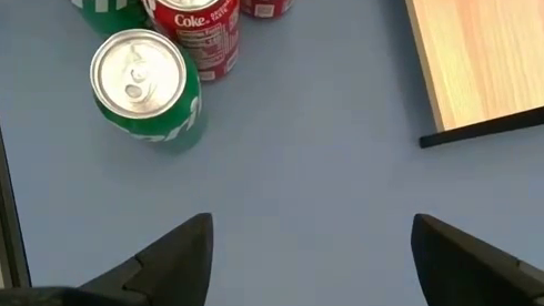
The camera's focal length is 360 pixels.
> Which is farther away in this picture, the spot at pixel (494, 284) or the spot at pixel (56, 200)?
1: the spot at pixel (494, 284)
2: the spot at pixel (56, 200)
2
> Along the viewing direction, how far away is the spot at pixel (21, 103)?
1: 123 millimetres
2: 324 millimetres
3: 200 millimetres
2
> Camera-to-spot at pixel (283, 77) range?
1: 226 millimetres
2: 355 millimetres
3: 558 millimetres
2
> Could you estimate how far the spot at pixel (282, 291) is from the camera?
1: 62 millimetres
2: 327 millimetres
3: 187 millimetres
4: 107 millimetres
2
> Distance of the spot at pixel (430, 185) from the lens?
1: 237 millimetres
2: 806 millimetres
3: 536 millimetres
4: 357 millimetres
4
